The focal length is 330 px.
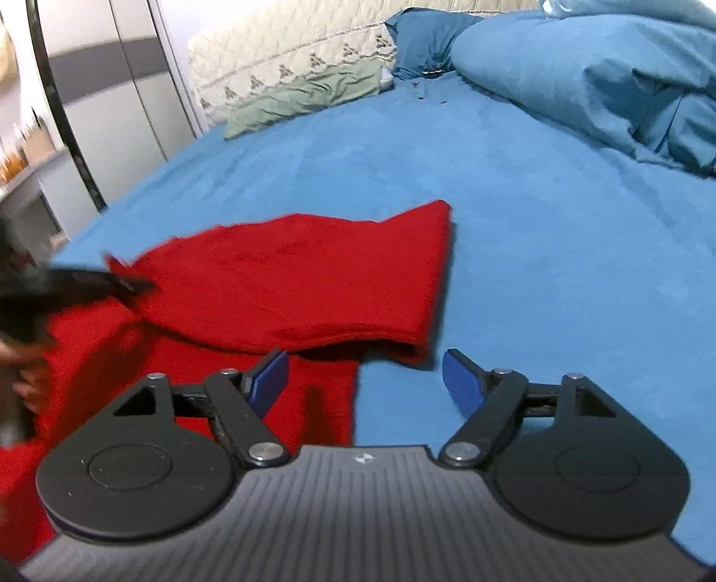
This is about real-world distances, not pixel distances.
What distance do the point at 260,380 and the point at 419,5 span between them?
1531mm

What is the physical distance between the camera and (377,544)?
3.8cm

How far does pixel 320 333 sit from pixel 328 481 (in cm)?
11.0

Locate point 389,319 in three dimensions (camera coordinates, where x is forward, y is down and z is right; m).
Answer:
(0.158, 0.015, 0.013)

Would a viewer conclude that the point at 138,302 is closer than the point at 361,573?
No

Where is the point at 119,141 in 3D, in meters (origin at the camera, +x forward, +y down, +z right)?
(1.209, -0.726, -1.204)

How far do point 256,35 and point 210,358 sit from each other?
1479mm

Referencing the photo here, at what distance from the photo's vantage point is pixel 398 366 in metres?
0.150

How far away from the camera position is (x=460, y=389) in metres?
0.112

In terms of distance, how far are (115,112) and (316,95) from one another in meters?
1.181

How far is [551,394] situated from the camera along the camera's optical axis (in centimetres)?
8.2

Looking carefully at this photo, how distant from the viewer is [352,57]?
1.142 meters

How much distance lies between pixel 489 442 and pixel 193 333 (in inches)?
7.01

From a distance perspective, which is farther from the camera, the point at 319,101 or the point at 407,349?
the point at 319,101

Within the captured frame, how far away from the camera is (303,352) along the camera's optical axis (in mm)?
165

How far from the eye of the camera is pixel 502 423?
6.8cm

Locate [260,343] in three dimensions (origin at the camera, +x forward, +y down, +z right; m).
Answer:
(0.169, 0.029, -0.054)

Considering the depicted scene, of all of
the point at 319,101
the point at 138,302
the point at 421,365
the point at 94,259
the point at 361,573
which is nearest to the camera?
the point at 361,573

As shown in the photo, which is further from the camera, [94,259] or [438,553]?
[94,259]

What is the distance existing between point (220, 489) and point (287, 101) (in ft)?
3.580

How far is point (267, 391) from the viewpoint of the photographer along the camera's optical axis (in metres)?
0.107

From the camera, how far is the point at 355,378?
0.489ft

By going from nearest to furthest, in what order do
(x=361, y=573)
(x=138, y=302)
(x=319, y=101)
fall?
1. (x=361, y=573)
2. (x=138, y=302)
3. (x=319, y=101)
